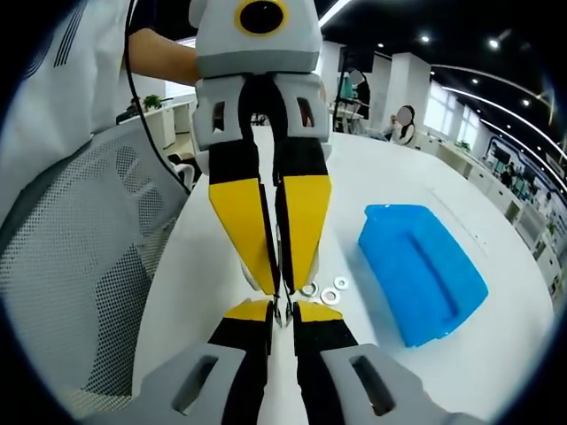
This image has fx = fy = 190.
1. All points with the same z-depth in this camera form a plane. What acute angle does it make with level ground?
about 53 deg
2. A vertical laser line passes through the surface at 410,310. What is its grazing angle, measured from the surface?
about 2 deg
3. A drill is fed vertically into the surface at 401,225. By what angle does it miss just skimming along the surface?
about 5 deg
